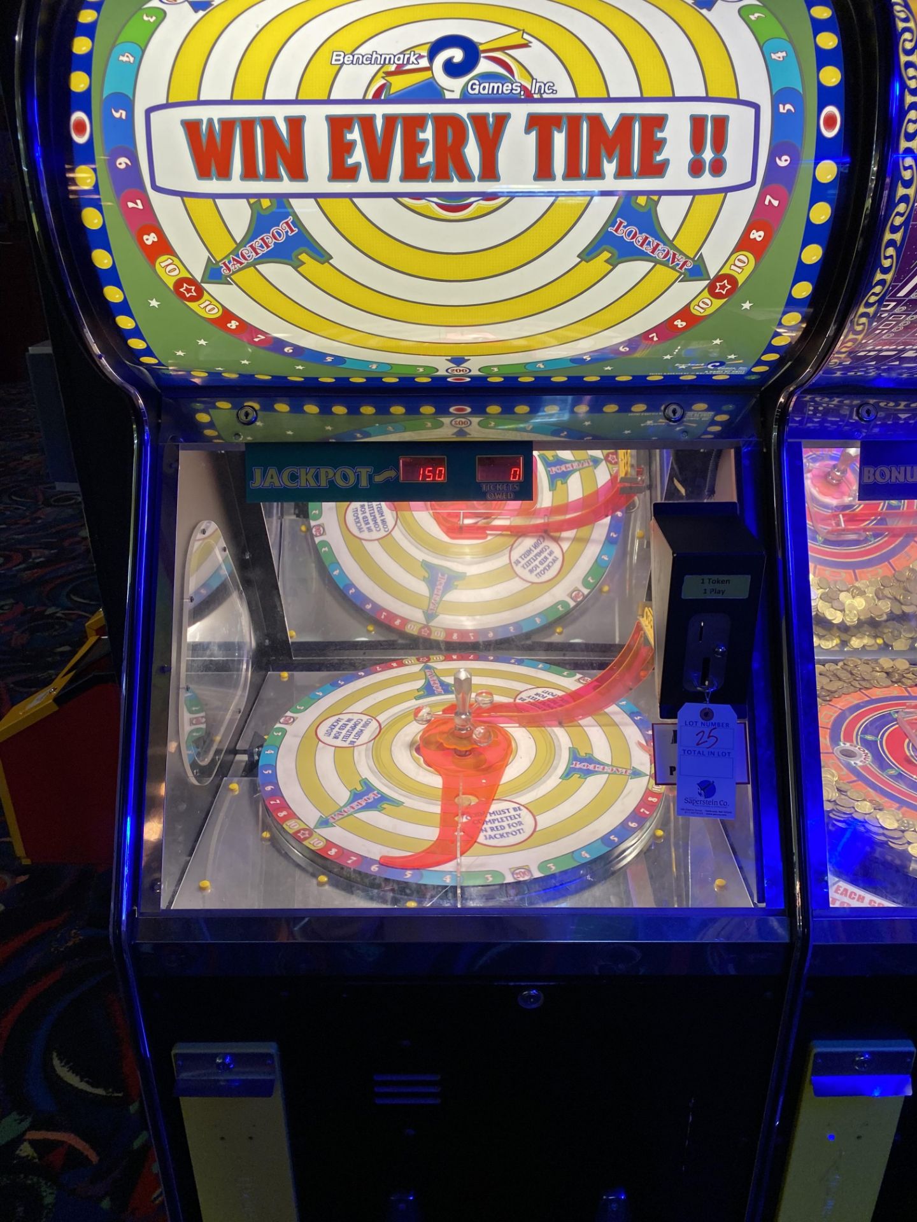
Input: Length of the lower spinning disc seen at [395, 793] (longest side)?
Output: 0.41 m
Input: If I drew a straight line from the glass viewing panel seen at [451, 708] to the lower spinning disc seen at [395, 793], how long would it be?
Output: 0.15 m
